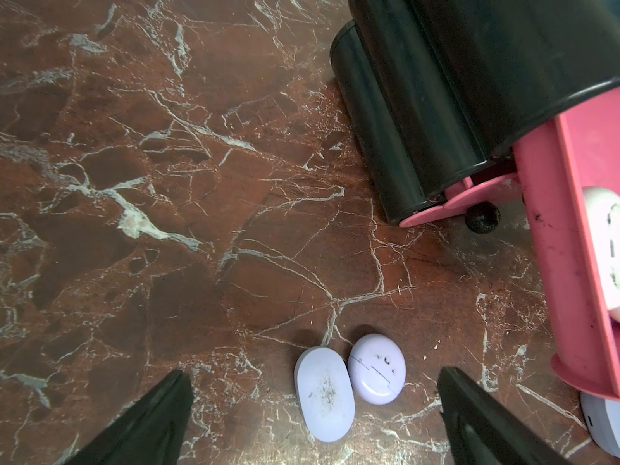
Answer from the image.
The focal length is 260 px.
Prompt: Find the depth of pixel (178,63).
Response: About 27.2 centimeters

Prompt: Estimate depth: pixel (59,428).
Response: About 17.5 centimeters

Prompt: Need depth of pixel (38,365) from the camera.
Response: About 18.2 centimeters

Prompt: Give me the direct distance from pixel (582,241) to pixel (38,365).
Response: About 33.3 centimeters

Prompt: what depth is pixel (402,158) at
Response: About 23.3 centimeters

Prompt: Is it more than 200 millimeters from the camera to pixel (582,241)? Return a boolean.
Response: False

